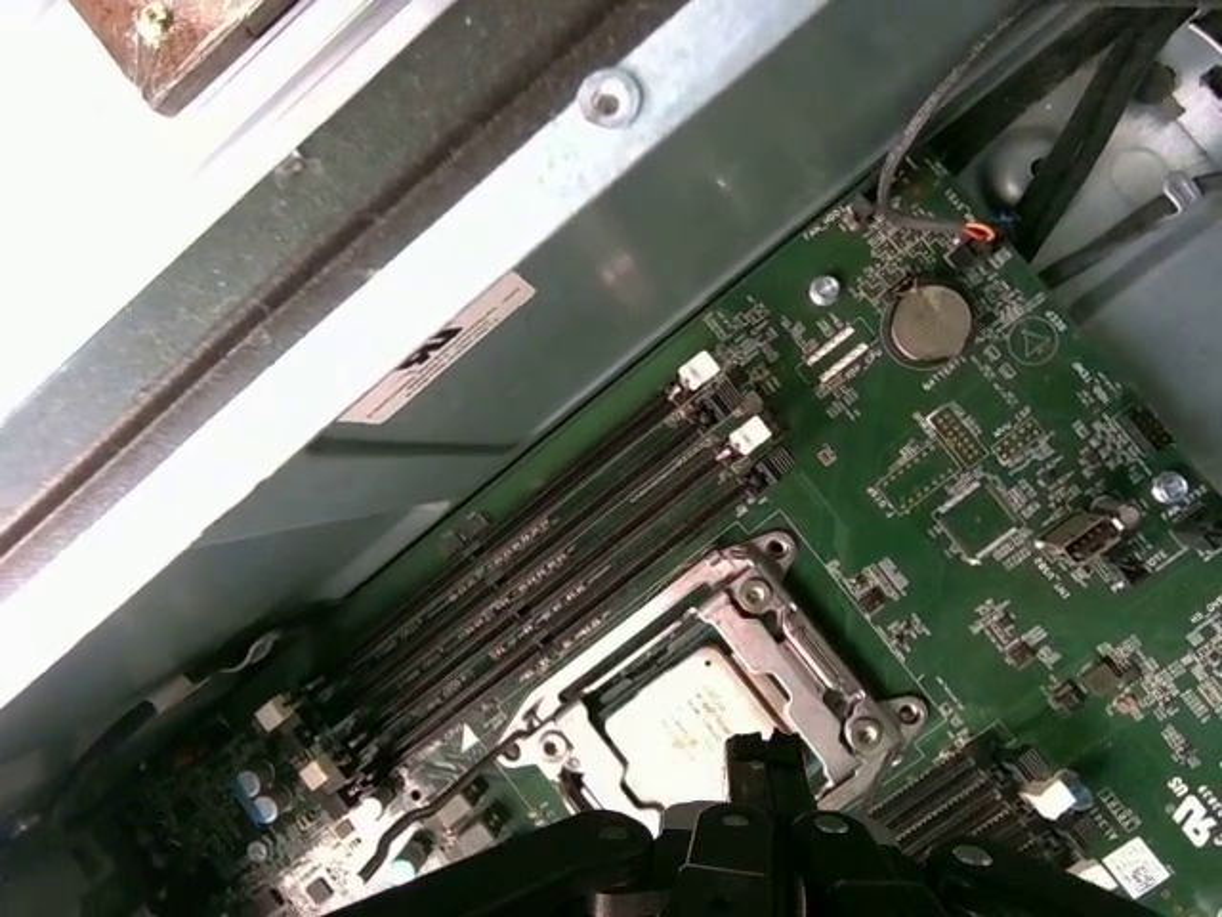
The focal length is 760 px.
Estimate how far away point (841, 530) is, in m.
0.201
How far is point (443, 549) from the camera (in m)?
0.213
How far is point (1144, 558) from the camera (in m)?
0.191
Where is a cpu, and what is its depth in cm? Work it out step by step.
Pixel: (671, 723)
Edges: (631, 784), (750, 688)
Apparent span = √((750 − 631)² + (784 − 688)²) = 153 px
True span ≈ 4.2 cm
Distance = focal length × true span ÷ apparent span = 760 × 4.2 ÷ 153 = 20.9 cm
